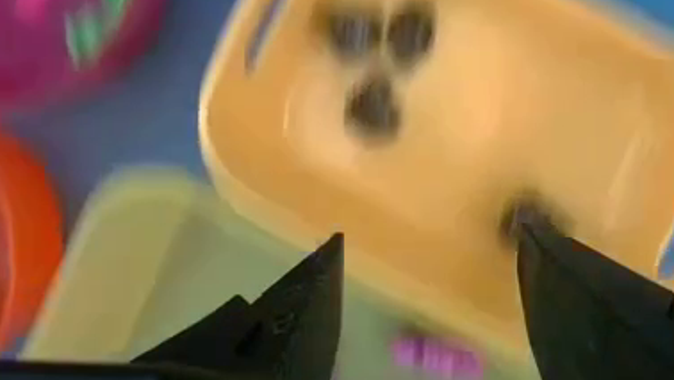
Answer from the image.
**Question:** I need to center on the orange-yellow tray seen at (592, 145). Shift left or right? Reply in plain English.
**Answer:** Compared with the jaws, the orange-yellow tray seen at (592, 145) is off to the right.

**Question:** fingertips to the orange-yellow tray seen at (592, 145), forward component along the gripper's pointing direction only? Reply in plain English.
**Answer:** Along where the gripper points, the separation between its tips and the orange-yellow tray seen at (592, 145) is 10.9 cm.

